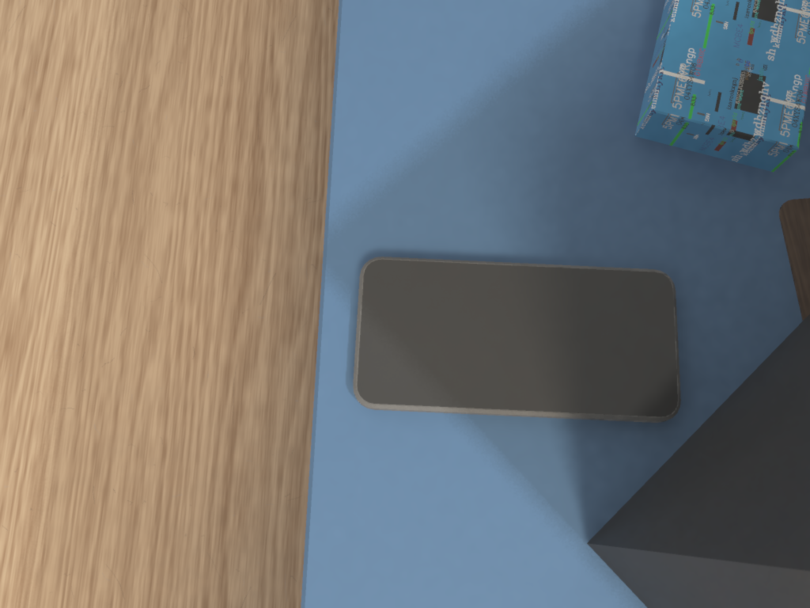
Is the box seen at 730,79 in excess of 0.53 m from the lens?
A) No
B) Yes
A)

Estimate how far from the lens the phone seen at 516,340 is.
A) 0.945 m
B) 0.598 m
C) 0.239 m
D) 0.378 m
D)

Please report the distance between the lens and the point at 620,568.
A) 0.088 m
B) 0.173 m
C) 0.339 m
C)

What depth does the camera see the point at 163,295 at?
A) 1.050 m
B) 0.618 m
A)

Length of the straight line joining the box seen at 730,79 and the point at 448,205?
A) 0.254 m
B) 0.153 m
B)

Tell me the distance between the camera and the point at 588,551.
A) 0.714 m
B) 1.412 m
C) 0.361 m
C)

